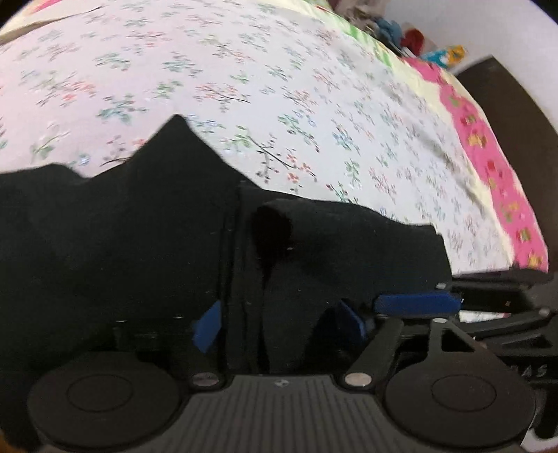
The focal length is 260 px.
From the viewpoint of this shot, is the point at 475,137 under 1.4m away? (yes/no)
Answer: Yes.
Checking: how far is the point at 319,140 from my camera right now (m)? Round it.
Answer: 0.26
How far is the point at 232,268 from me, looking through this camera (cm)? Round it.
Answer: 14
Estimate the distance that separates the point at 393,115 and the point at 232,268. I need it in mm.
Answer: 498
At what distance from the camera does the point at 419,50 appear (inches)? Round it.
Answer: 53
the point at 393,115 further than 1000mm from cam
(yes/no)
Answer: No.
